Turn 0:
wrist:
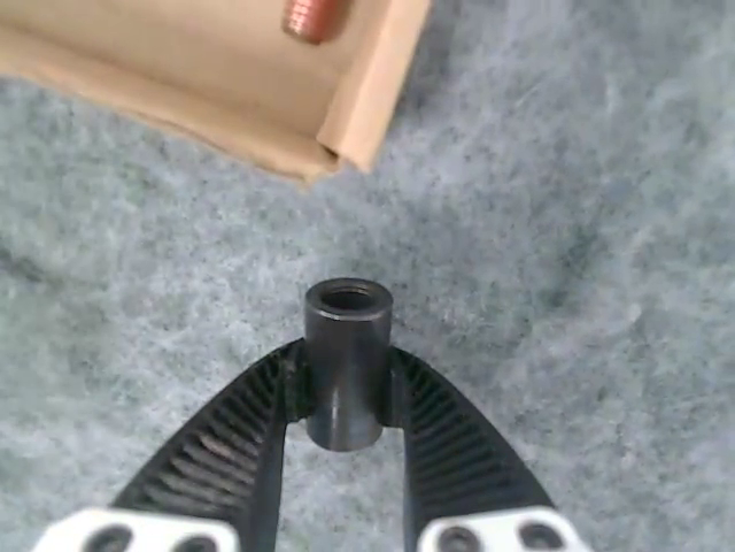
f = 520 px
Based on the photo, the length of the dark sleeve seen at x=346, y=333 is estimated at 3.8cm.
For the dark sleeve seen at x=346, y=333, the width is 1.7cm.
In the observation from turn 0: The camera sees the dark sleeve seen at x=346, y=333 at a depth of 10.4cm.
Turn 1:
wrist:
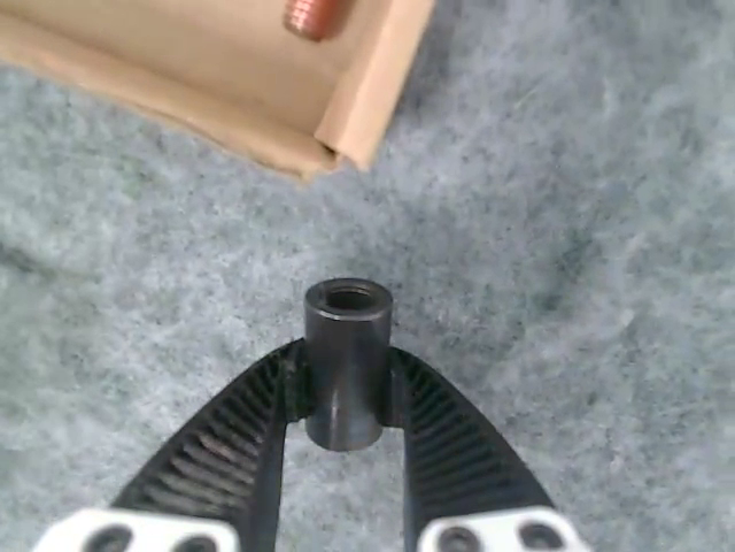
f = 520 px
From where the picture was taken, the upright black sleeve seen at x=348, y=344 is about 10.5cm away.
